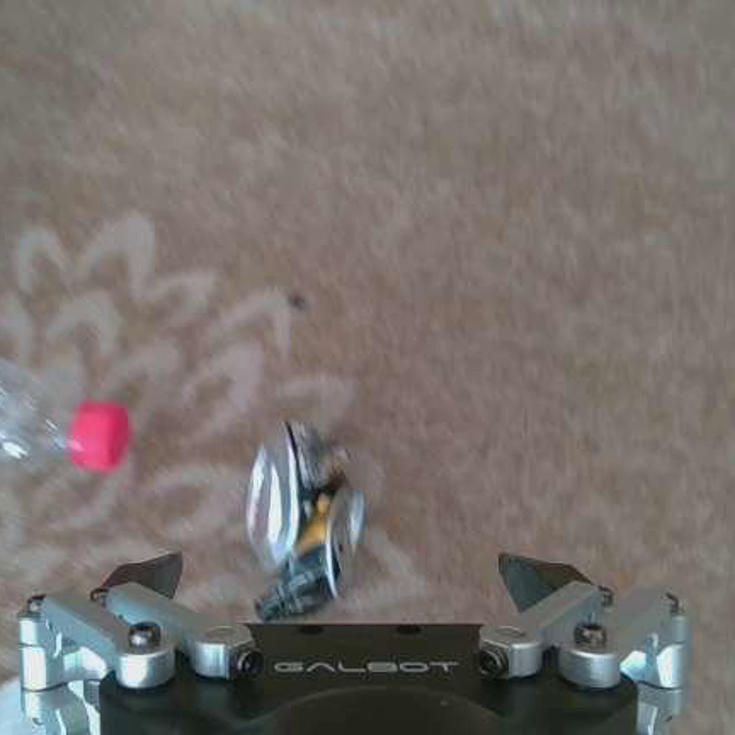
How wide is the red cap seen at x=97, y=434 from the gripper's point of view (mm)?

26 millimetres

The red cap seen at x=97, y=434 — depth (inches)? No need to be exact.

12 inches

